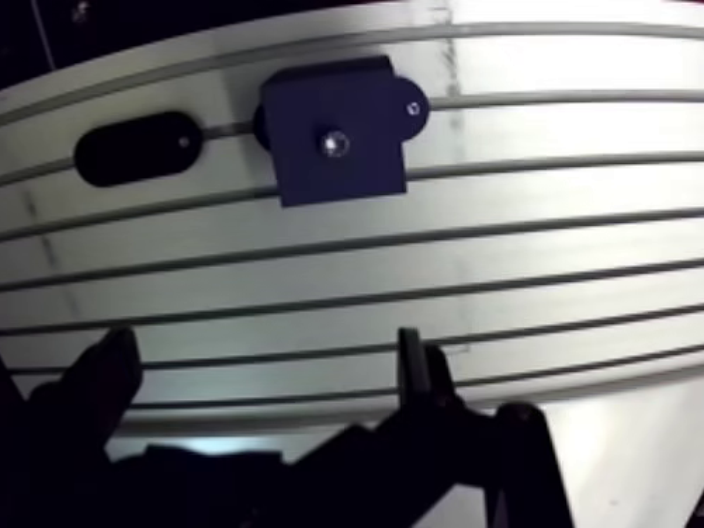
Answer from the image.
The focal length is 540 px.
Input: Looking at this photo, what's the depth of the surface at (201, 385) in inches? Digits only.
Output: 18.8
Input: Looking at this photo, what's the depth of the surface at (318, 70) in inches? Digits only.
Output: 12.0
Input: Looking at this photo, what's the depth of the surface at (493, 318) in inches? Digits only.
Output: 17.2
